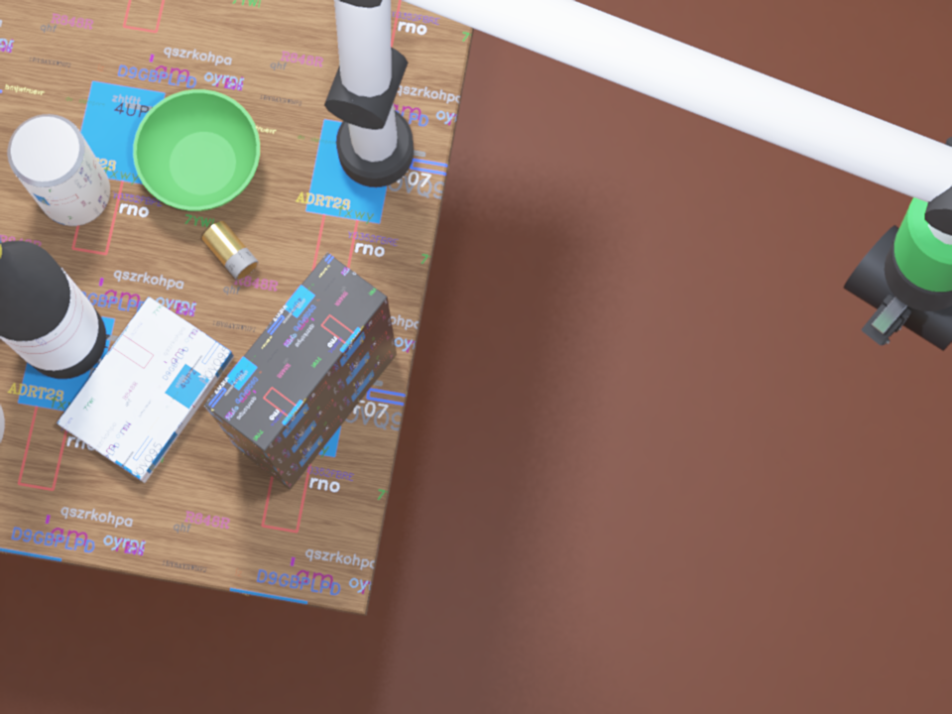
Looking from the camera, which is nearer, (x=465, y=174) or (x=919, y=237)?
(x=919, y=237)

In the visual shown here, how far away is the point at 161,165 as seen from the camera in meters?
1.628

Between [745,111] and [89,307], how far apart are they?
62.4 cm

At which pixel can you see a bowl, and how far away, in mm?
(196,150), 1637 mm

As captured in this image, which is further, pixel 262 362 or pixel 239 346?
pixel 239 346

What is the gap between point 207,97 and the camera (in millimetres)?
1615

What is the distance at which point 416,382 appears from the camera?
2.293 m

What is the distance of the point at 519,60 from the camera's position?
2.391 meters

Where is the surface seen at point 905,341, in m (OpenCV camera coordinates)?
(0.562, -0.020, 2.310)

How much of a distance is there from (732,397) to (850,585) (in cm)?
28.2

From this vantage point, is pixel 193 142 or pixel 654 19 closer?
pixel 193 142

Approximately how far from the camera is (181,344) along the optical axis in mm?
1578

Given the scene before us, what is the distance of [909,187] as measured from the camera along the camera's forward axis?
123.4 centimetres

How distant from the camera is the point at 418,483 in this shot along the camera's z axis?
7.429ft

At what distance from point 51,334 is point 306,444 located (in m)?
0.231

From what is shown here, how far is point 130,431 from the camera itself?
1.561 m

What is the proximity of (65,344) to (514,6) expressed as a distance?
52.5 cm

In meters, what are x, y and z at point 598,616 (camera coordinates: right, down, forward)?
(0.155, 0.327, 2.229)
